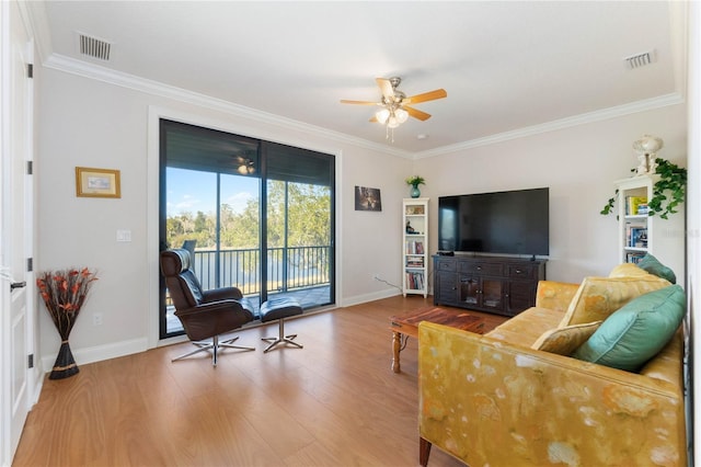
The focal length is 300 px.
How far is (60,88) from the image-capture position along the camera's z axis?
8.28 feet

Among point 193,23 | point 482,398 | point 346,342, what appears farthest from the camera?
point 346,342

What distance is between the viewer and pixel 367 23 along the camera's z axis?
6.90 ft

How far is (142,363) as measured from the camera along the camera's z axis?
2635mm

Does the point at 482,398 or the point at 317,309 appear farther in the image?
the point at 317,309

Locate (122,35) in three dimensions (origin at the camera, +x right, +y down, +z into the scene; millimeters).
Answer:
(-1674, -1449, 2234)

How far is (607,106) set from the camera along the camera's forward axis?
11.5ft

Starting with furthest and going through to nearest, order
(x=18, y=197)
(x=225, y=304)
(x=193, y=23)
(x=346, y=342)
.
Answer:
(x=346, y=342) → (x=225, y=304) → (x=193, y=23) → (x=18, y=197)

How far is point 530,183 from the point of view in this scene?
428cm

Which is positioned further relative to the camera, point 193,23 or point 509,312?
point 509,312

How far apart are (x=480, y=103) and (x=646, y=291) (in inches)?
105

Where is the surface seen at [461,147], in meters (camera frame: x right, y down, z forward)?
(1.81, -1.40, 4.95)

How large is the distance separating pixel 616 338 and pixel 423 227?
14.0 ft

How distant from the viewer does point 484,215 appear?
14.3ft

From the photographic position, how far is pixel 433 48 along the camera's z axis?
7.82 ft

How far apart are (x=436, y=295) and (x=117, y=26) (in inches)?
181

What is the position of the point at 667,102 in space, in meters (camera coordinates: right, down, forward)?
(3.38, -1.39, 3.24)

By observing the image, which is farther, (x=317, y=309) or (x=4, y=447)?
(x=317, y=309)

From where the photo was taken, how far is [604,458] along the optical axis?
1.00 meters

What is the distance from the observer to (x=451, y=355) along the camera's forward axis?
1.35 m

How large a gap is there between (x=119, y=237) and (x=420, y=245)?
413cm

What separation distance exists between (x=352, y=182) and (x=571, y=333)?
12.4 ft

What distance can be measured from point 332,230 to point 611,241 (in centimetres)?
351
